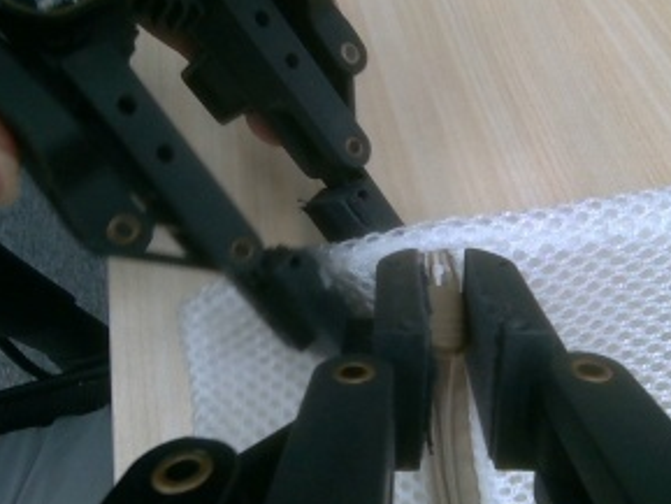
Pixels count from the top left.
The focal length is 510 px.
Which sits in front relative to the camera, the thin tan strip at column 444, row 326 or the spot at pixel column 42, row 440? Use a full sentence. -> Of the thin tan strip at column 444, row 326 and the spot at pixel column 42, row 440, the shallower in depth is the thin tan strip at column 444, row 326.
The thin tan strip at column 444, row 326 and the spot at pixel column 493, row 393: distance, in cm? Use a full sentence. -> The distance from the thin tan strip at column 444, row 326 to the spot at pixel column 493, row 393 is 2.3 centimetres.
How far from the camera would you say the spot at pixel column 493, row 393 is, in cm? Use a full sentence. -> From where the picture was taken, the spot at pixel column 493, row 393 is about 6.8 centimetres away.
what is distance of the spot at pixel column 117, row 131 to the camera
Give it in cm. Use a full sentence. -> Looking through the camera, the spot at pixel column 117, row 131 is about 10.1 centimetres away.
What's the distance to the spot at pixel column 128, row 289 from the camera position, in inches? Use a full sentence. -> From the lens, the spot at pixel column 128, row 289 is about 6.8 inches away.
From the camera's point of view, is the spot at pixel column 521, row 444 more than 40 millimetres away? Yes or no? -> Yes.
